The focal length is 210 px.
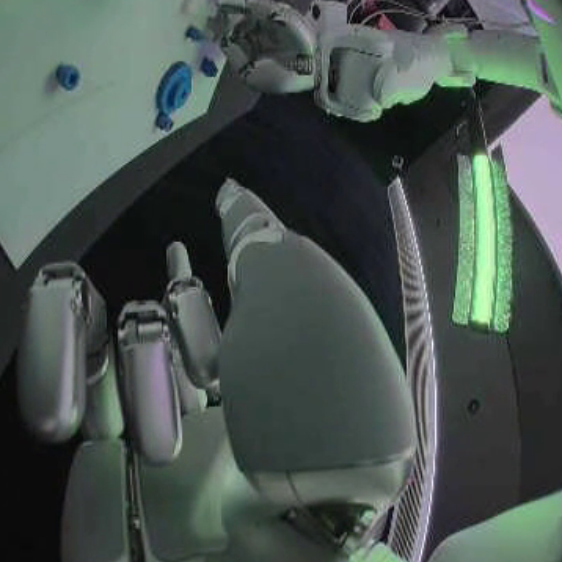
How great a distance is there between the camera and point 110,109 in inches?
5.32

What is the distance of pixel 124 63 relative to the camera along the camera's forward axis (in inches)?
4.42

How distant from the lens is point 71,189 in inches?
5.45

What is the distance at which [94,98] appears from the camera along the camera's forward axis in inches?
4.27

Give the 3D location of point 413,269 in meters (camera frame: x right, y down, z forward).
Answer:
(1.173, -0.080, 1.698)

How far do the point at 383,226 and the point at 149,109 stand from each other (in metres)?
2.152

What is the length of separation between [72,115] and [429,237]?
7.574 feet

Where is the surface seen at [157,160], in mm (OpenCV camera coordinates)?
(-213, -175, 309)

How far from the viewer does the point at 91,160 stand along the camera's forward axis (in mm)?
150

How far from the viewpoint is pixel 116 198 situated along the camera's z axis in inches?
9.76

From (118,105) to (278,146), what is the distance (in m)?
1.325

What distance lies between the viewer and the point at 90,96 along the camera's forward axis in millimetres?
102

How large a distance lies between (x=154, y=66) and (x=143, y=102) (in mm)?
39

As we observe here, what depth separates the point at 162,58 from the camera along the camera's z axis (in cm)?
15.8

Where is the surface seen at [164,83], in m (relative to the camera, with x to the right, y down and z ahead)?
(-0.130, -0.192, 0.183)

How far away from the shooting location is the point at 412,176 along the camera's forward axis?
234.5cm

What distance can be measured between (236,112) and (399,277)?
1.752m

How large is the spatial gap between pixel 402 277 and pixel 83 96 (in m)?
2.065
